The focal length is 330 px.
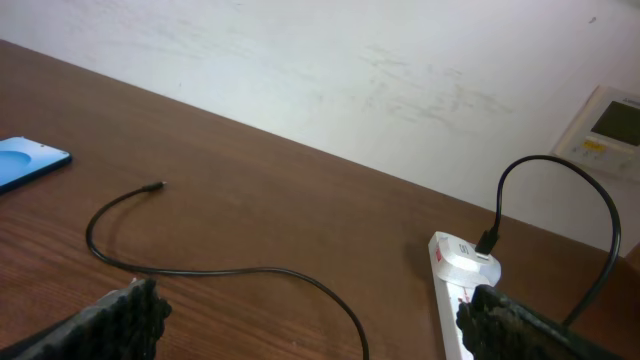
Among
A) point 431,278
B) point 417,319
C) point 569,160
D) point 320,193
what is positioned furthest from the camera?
point 569,160

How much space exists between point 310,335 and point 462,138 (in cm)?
45.5

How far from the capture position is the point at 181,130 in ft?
1.79

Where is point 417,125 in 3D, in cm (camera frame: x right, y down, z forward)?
(18.2, -9.7, 59.0)

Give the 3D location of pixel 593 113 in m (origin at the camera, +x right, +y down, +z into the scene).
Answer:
(0.444, -0.105, 0.516)

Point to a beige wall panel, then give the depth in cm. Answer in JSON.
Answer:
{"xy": [610, 124], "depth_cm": 51.6}

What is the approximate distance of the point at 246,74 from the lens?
606mm

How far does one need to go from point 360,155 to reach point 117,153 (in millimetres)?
406

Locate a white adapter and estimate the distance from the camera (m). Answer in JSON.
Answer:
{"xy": [465, 262], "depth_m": 0.346}

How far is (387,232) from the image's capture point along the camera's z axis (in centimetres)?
45.7

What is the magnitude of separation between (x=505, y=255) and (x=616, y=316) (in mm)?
148

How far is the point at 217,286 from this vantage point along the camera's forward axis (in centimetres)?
29.9

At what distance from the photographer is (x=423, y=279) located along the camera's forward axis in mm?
392

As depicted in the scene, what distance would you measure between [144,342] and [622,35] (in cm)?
67.9

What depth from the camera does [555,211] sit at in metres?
0.61

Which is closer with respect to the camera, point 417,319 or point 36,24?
point 417,319

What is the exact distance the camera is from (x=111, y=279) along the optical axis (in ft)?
0.90

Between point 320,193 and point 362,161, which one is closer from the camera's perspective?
point 320,193

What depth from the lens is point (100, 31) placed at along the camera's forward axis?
2.028ft
